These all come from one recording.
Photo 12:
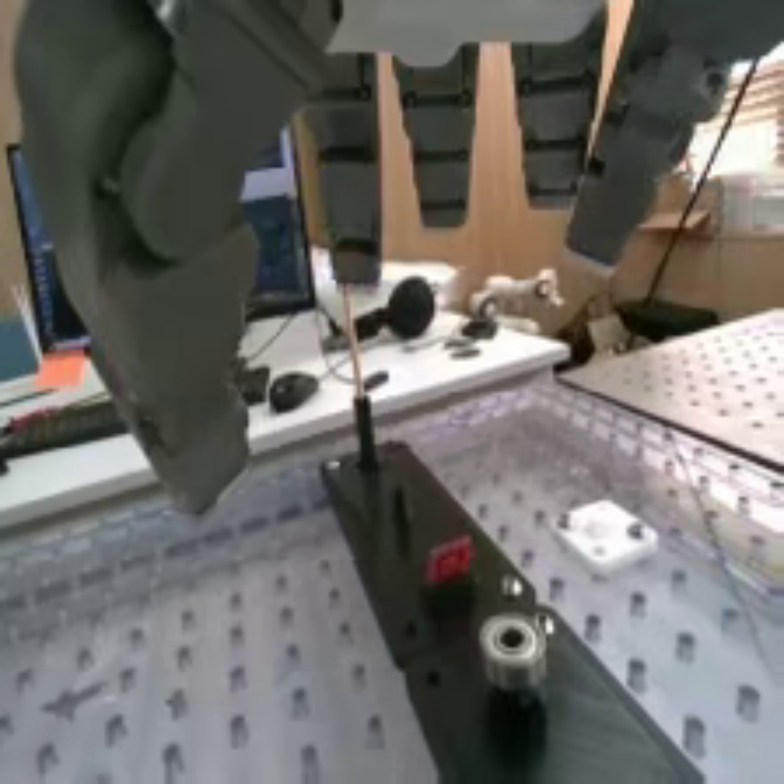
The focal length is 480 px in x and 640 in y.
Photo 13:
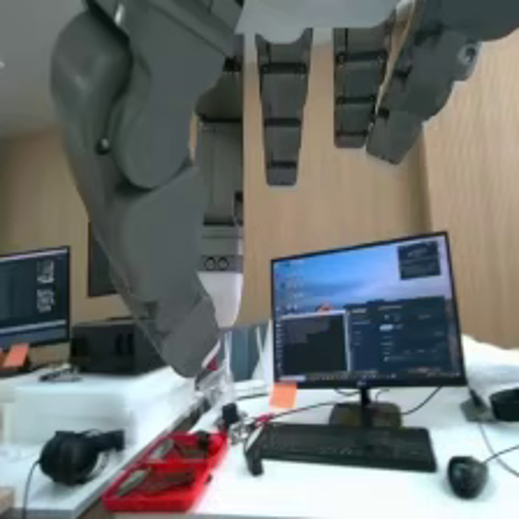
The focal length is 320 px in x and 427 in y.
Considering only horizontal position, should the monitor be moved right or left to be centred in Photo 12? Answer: Right
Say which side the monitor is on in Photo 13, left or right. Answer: Right
